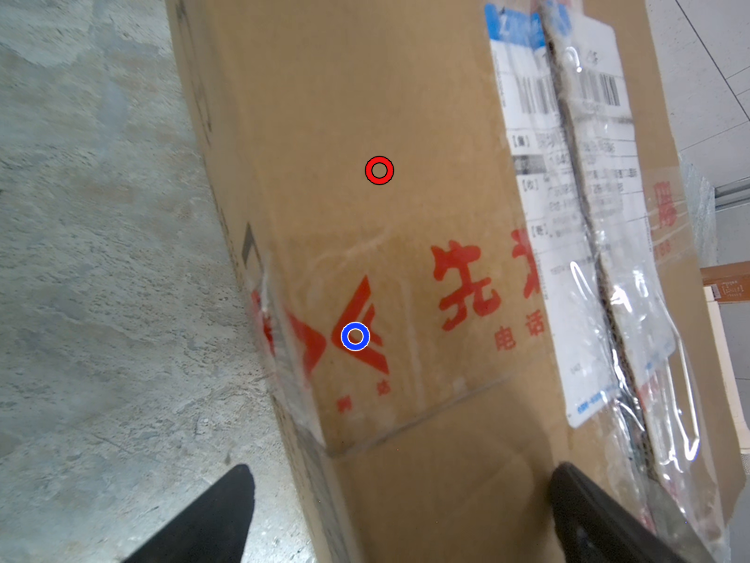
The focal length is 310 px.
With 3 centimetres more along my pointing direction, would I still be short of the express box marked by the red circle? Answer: No.
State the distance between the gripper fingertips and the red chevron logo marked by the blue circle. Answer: 5.1 centimetres.
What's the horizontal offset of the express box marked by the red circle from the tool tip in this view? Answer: Left: 0.4 centimetres.
